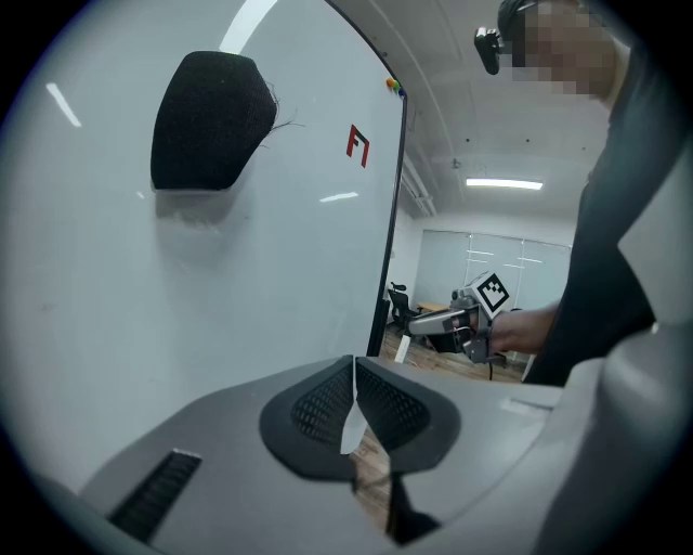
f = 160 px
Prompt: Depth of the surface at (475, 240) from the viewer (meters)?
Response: 2.913

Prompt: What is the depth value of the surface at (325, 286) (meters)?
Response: 0.218

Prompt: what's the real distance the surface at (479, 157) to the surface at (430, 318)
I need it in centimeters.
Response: 358.3

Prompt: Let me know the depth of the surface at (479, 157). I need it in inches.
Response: 81.1

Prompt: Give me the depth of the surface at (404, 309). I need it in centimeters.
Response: 309.5

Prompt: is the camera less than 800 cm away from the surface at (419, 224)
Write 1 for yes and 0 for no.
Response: 1

